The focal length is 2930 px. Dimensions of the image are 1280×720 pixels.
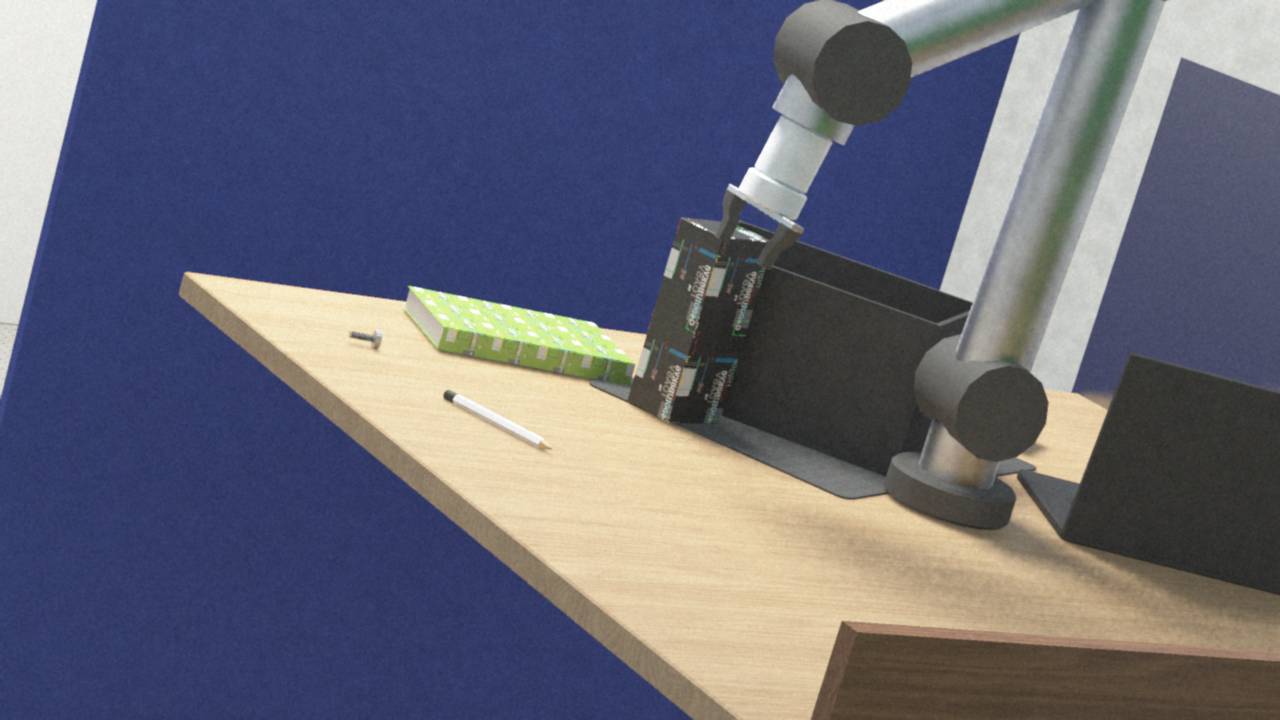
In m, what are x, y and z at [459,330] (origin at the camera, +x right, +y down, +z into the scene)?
(-0.187, -0.031, 3.048)

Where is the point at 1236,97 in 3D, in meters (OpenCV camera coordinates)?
(0.736, -0.324, 3.621)

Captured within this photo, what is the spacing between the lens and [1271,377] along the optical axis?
3.52m

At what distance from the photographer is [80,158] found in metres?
3.34

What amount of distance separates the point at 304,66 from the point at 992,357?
969 millimetres

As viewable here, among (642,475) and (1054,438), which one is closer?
(642,475)

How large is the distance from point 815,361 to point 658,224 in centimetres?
75.5

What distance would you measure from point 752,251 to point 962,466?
30.8 cm

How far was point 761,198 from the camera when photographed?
281.8cm

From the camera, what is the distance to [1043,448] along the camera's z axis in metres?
3.42

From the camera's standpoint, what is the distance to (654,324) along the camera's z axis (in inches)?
119.57

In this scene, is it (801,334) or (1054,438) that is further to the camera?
(1054,438)

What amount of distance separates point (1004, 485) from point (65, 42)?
2.88 meters

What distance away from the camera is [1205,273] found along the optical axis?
3.63 meters

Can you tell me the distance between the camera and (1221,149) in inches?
143.00

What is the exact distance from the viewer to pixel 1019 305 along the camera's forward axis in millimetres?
2923

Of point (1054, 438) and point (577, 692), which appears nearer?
point (1054, 438)

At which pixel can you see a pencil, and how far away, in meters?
(496,420), 2.821 meters

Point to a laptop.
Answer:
(1178,476)
